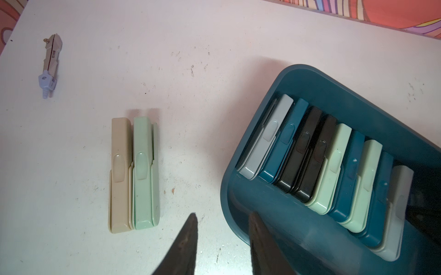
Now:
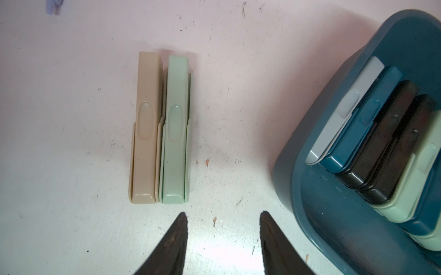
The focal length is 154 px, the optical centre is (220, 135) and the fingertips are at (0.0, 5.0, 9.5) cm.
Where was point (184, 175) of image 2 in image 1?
[151, 204]
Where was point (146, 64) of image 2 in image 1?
[117, 126]
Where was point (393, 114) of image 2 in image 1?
[305, 132]
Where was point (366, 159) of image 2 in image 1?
[290, 169]
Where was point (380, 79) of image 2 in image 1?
[292, 109]
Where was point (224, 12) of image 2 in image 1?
[178, 75]
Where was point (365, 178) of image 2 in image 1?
[291, 183]
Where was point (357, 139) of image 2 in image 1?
[282, 155]
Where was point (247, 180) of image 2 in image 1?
[206, 200]
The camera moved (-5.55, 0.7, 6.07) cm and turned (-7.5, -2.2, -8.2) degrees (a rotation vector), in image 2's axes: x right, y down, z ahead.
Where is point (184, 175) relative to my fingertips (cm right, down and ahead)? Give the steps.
Match in image 1: (151, 204)
Lens distortion: small
With the camera's turn undone = (151, 204) rotated by (7.5, 2.2, 8.2) degrees = (154, 171)
Parallax in x = 154 - 184 = -30 px
Pixels from centre = 154 - 220 = -66 px
Depth = (focal length * move right - pixels from centre * move ahead) / parallax = (154 * (-5.55) - (-66) * 6.07) / (-30) = (-854.7 - (-400.62)) / (-30) = -454.08 / (-30) = 15.1 cm
Right of the camera: about -3.5 cm
Down from the camera: about 3.7 cm
Offset = (right, down, depth) - fingertips = (-3.5, 3.7, 15.1) - (0.0, 5.0, 9.5) = (-3.5, -1.3, 5.6) cm
Is that point where the fingertips would close? no
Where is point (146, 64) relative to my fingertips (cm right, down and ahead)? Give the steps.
Match in image 1: (117, 126)
Lens distortion: small, but non-square pixels can throw off triangulation
Estimated depth: about 15.3 cm
Right of the camera: about -7.3 cm
Down from the camera: about -6.6 cm
Offset = (right, down, depth) - fingertips = (-7.3, -6.6, 15.3) - (0.0, 5.0, 9.5) = (-7.3, -11.6, 5.8) cm
Is that point where the fingertips would close? no
